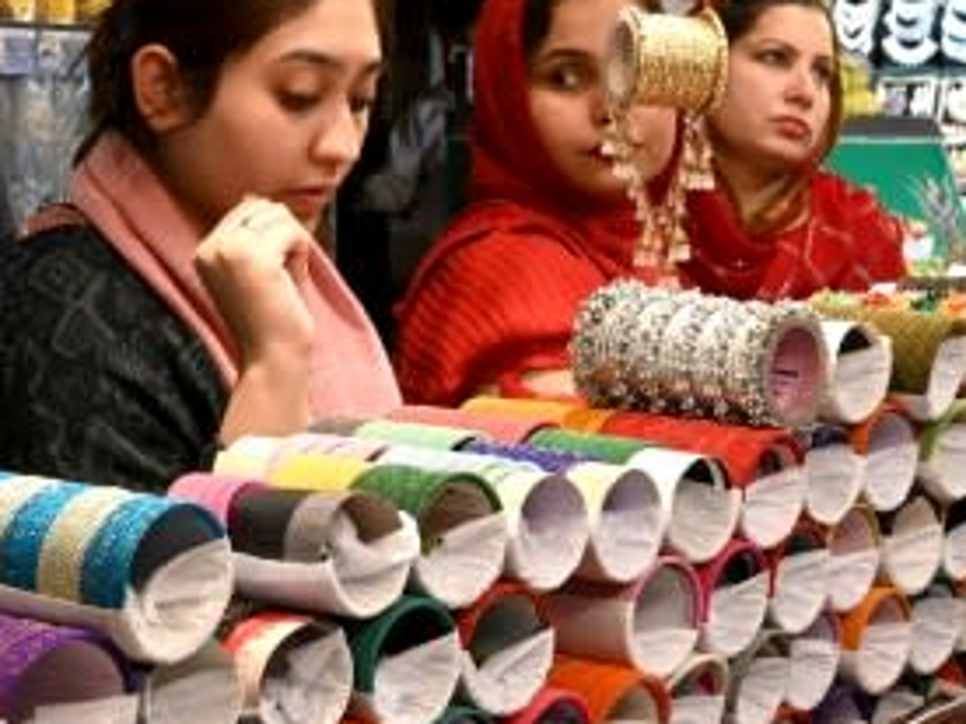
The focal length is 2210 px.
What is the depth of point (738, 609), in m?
1.038
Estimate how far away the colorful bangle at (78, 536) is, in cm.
72.7
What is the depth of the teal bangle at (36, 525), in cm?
74.0
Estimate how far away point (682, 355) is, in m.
1.095
